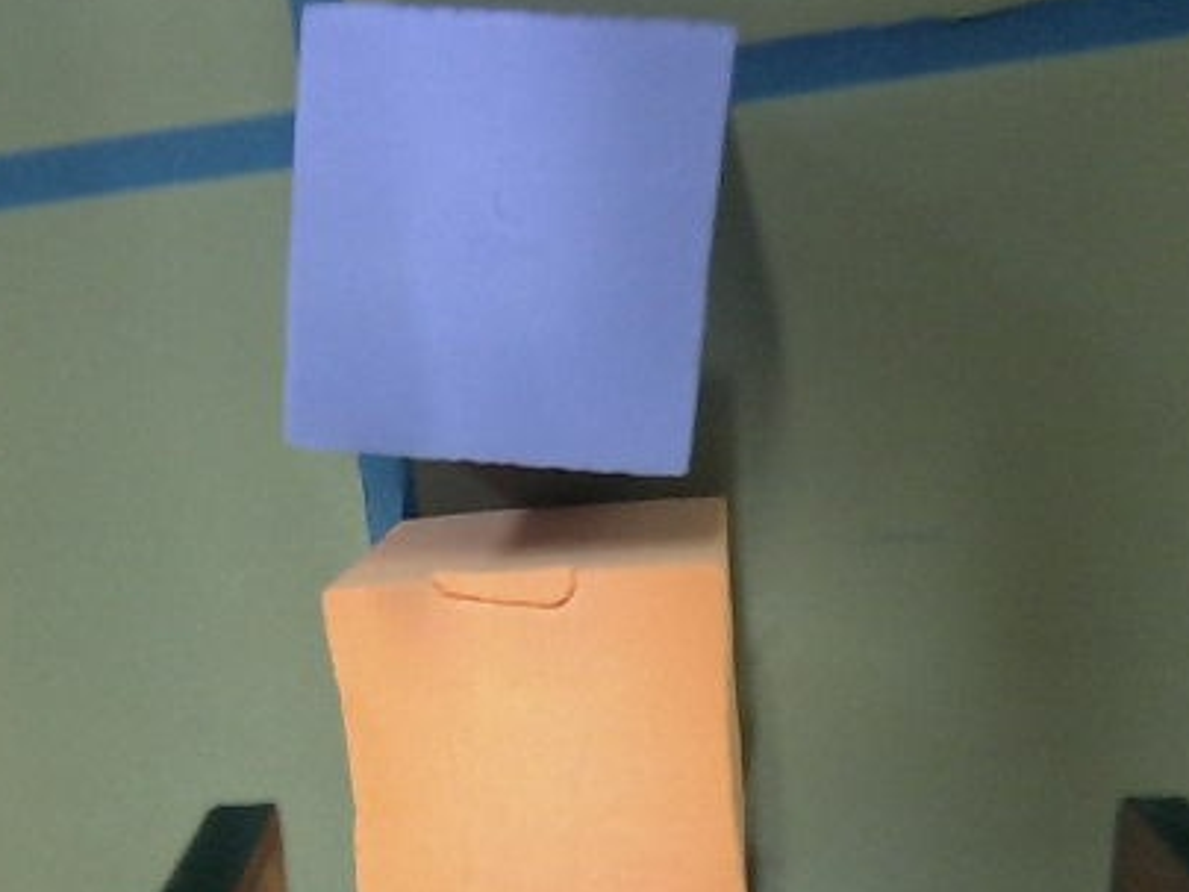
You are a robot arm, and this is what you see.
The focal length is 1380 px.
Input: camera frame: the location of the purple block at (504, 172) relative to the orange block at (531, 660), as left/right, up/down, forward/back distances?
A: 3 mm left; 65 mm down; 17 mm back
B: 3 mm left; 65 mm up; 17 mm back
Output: B
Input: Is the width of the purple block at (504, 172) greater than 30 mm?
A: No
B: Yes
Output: B
